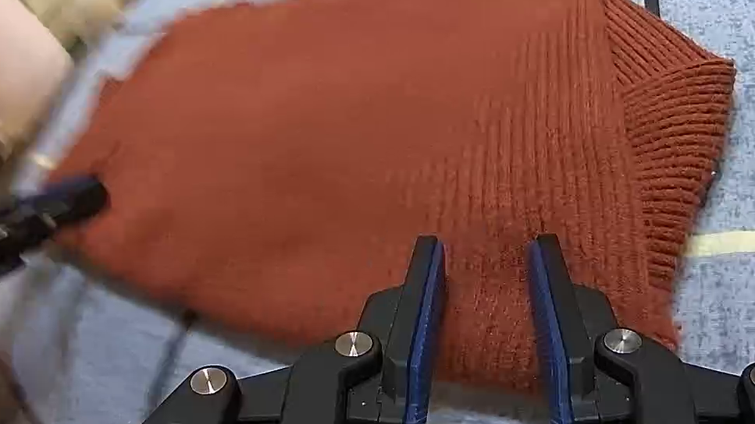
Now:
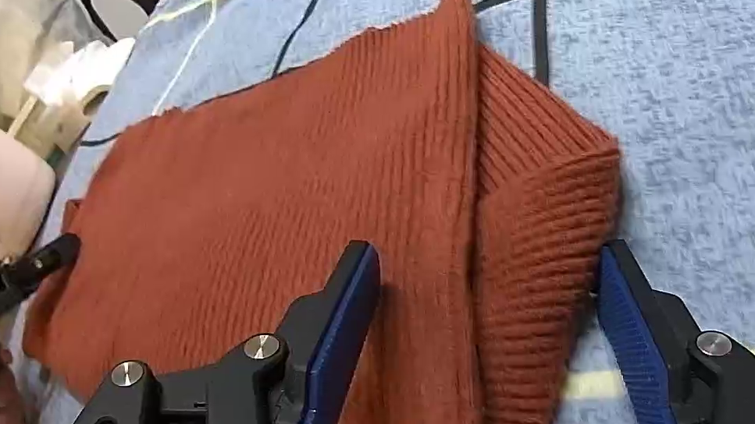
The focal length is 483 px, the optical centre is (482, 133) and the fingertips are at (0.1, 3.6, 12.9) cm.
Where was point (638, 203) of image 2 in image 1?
[739, 113]
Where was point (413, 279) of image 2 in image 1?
[564, 139]
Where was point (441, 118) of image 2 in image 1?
[581, 24]
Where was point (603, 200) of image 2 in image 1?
[722, 98]
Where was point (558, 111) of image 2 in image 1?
[675, 36]
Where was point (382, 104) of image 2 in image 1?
[510, 9]
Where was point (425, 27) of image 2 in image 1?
out of view
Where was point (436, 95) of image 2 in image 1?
[572, 7]
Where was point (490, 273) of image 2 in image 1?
[633, 140]
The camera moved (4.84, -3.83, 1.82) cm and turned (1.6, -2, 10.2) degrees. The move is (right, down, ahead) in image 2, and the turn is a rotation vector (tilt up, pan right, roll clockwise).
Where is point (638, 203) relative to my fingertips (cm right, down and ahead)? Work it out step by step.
Same point in image 1: (739, 113)
Lens distortion: too large to triangulate
Estimated depth ≈ 12.8 cm
Right of the camera ≈ 4.3 cm
Down from the camera ≈ 2.0 cm
Offset = (right, down, depth) − fingertips = (4.3, 2.0, 12.8) − (0.1, 3.6, 12.9) = (4.2, -1.6, -0.1) cm
Would closing now pinch that exact spot? maybe
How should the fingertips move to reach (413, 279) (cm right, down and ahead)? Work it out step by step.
Same point in image 1: (564, 139)
Lens distortion: small
Corrected for the turn = (564, 139) rotated by (-1.6, 2, -10.2) degrees = (582, 136)
Parallax in x = 582 − 413 = 169 px
Pixels from centre = 582 − 482 = 100 px
Depth = (focal length × move right − pixels from centre × move ahead) / parallax = (483 × 4.84 − 100 × 1.82) / 169 = (2337.72 − 182) / 169 = 2155.72 / 169 = 12.8 cm
Right of the camera = (x − centre x) × depth / focal length = (413 − 482) × 12.8 / 483 = -1.8 cm
Down from the camera = (y − centre y) × depth / focal length = (279 − 133) × 12.8 / 483 = 3.9 cm
Offset = (right, down, depth) − fingertips = (-1.8, 3.9, 12.8) − (0.1, 3.6, 12.9) = (-1.9, 0.3, -0.1) cm
Would closing now pinch that exact spot? maybe
